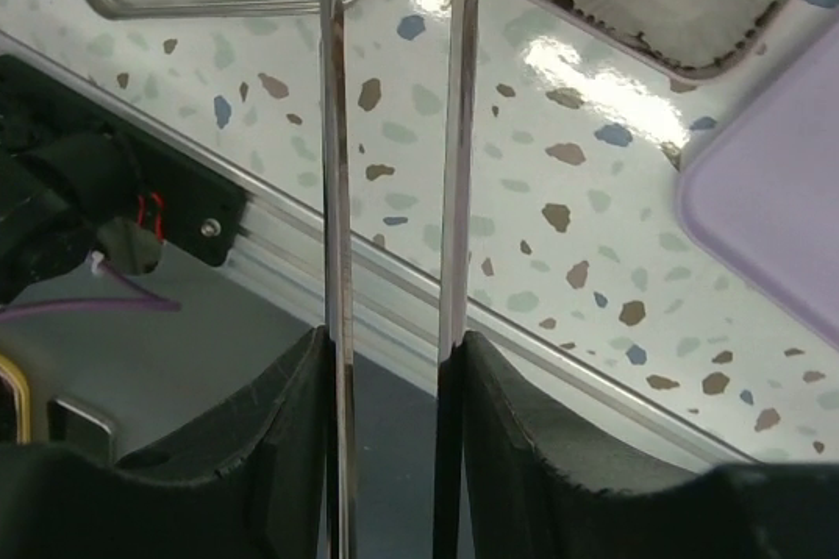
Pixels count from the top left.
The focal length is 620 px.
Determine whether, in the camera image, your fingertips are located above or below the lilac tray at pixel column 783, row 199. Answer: In the camera image, the fingertips are below the lilac tray at pixel column 783, row 199.
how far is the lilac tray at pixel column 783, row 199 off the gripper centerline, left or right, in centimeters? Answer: For the lilac tray at pixel column 783, row 199: 19.4 cm to the right.
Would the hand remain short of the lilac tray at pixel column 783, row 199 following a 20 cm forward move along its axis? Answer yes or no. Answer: no
